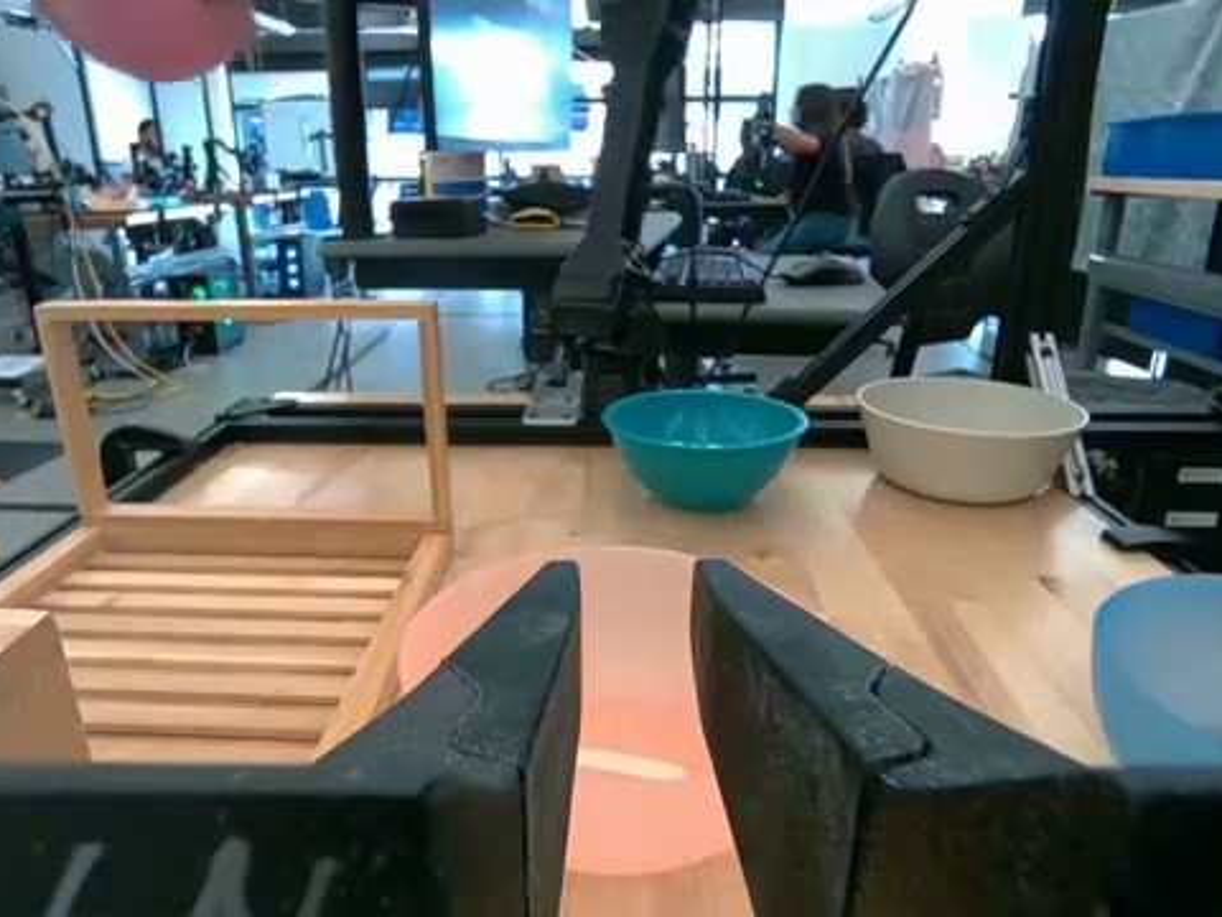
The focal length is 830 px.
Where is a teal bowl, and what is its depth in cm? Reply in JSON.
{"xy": [698, 472], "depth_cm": 58.3}
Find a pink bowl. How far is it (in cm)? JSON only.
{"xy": [647, 806], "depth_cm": 32.6}
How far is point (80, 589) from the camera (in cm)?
50.2
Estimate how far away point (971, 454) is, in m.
0.592
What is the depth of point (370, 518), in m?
0.545
